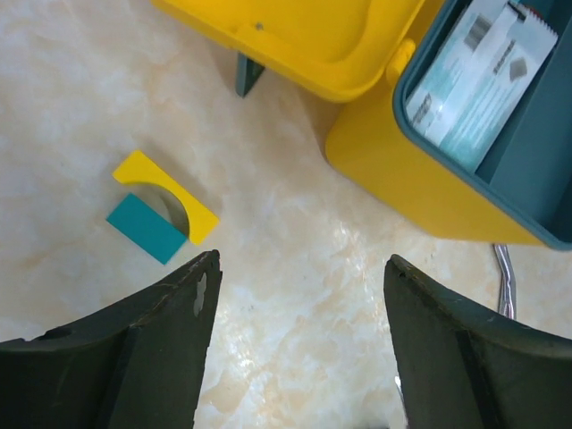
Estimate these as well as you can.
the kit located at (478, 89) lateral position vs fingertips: 0.108 m to the right
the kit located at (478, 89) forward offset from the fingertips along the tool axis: 0.125 m
